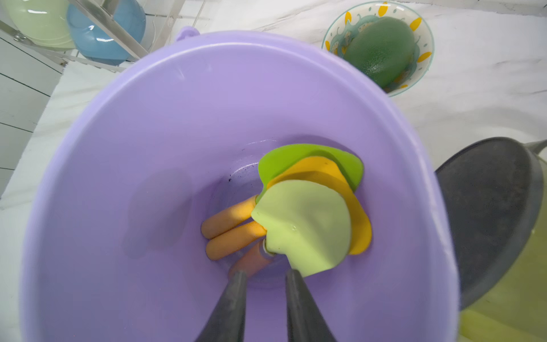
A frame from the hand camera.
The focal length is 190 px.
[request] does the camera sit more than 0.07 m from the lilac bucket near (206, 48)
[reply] Yep
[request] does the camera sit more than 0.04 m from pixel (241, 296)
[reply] Yep
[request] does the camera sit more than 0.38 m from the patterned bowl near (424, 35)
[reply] Nope
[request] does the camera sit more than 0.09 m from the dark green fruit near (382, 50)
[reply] Yep
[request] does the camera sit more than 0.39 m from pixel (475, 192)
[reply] Nope
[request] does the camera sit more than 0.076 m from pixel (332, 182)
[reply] Yep
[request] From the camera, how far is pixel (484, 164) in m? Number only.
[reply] 0.172
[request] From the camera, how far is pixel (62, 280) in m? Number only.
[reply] 0.110
